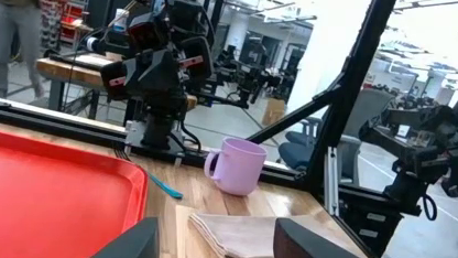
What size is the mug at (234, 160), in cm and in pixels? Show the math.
Physical size ≈ 10.5 cm
Endpoints: (225, 190), (242, 139)
Size in pixels = √((242 − 225)² + (190 − 139)²) = 54 px
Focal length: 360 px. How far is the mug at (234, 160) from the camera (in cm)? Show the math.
Distance = focal length × physical size / size in pixels = 360 × 10.5 / 54 = 70.0 cm
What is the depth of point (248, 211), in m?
0.618
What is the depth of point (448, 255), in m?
3.059
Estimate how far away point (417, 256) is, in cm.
288.1
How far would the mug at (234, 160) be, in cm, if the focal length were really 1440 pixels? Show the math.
Distance = focal length × physical size / size in pixels = 1440 × 10.5 / 54 = 280.0 cm
